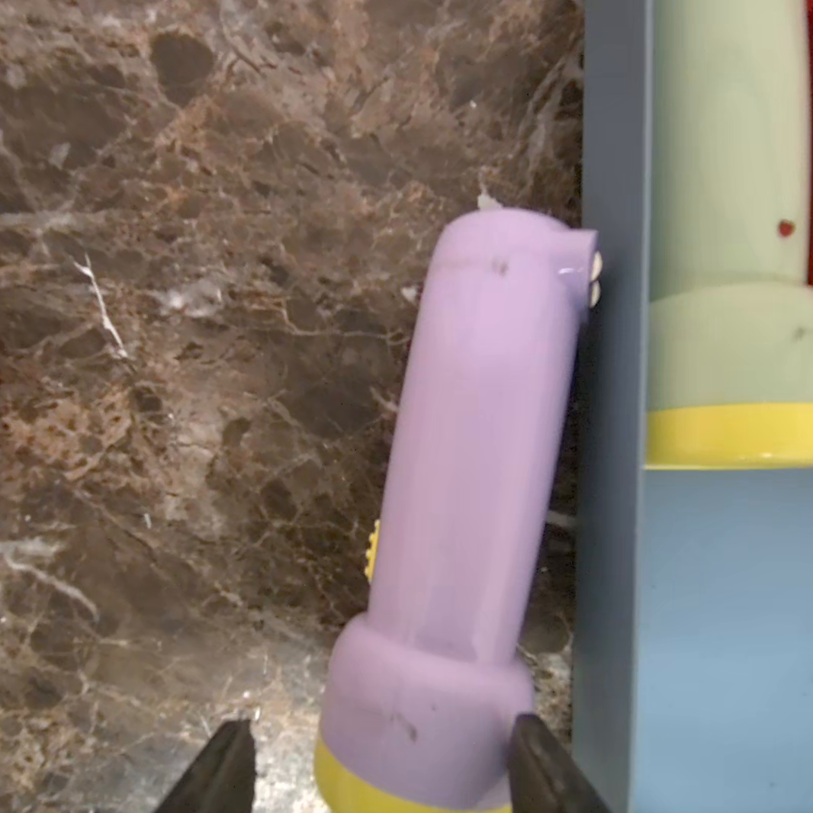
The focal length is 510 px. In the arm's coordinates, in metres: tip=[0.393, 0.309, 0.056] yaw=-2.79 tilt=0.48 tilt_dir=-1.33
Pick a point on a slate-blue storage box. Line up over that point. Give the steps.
Slate-blue storage box: at (608, 474)
Going straight down, the gripper lands at: (381, 746)
Offset right in the picture: about 0.050 m
Offset up in the picture: about 0.048 m
Picture right, in the arm's axes = (cos(yaw), sin(yaw)) = (cos(-2.79), sin(-2.79)) = (-0.939, -0.344)
Picture up, in the arm's axes = (-sin(yaw), cos(yaw)) = (0.344, -0.939)
Move = offset right * picture right + offset up * picture up = 0.050 * (-0.939, -0.344) + 0.048 * (0.344, -0.939) = (-0.030, -0.062) m
Goal = tip + move = (0.393, 0.309) + (-0.030, -0.062) = (0.363, 0.247) m
Length of the move = sqrt((-0.030)^2 + (-0.062)^2) = 0.069 m
Lined up before the move (within 0.02 m)? 0.069 >= 0.02, so no
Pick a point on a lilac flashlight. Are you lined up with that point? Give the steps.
Lilac flashlight: at (475, 490)
Going straight down, the gripper lands at: (381, 746)
Offset right in the picture: about 0.019 m
Offset up in the picture: about 0.044 m
Picture right, in the arm's axes = (cos(yaw), sin(yaw)) = (cos(-2.79), sin(-2.79)) = (-0.939, -0.344)
Picture up, in the arm's axes = (-sin(yaw), cos(yaw)) = (0.344, -0.939)
Move = offset right * picture right + offset up * picture up = 0.019 * (-0.939, -0.344) + 0.044 * (0.344, -0.939) = (-0.003, -0.048) m
Goal = tip + move = (0.393, 0.309) + (-0.003, -0.048) = (0.390, 0.261) m
Length of the move = sqrt((-0.003)^2 + (-0.048)^2) = 0.048 m
Lined up (within 0.02 m)? 0.048 >= 0.02, so no
